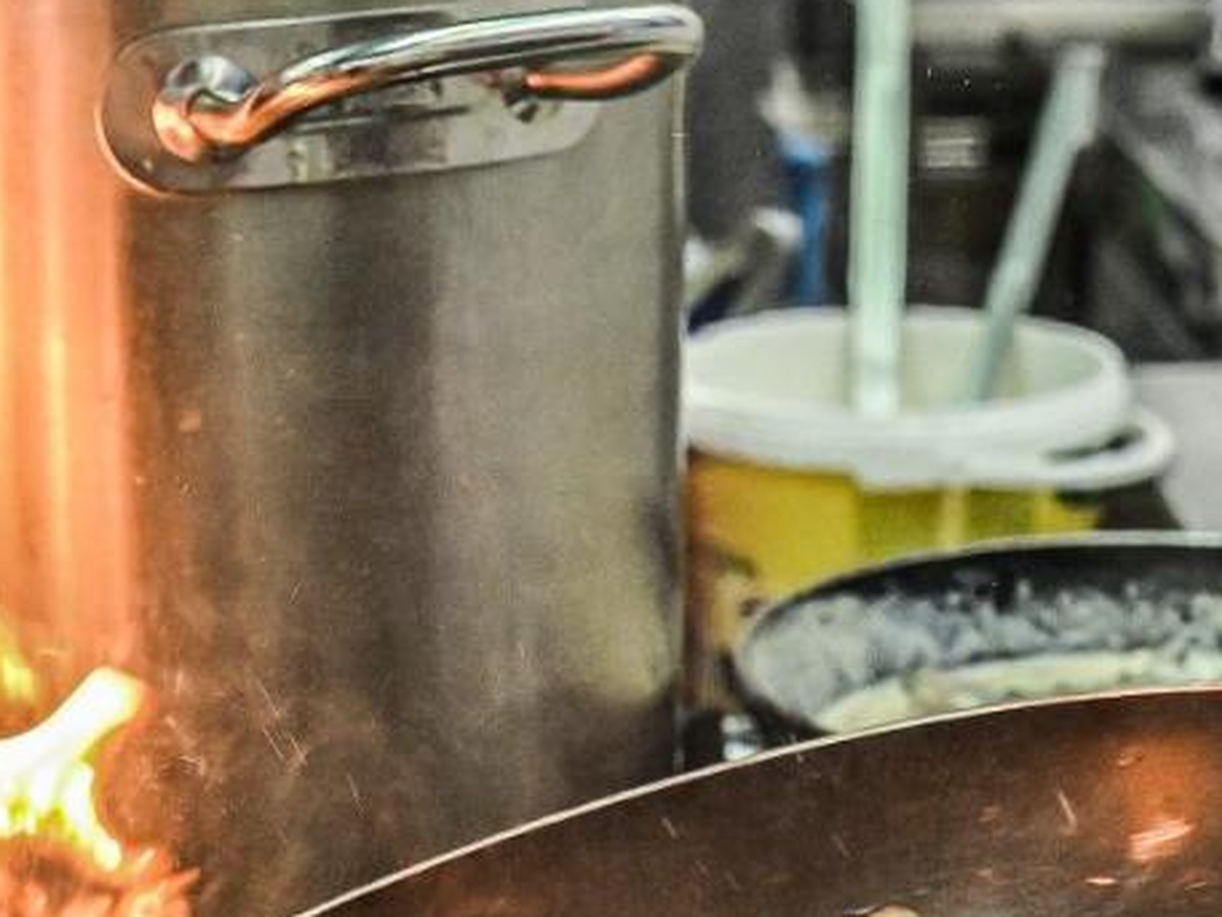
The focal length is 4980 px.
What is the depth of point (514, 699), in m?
1.31
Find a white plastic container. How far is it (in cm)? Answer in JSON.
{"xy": [897, 463], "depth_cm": 163.6}
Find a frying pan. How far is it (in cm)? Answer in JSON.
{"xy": [1188, 624], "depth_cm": 153.1}
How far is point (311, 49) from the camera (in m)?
1.22
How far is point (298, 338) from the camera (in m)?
1.25
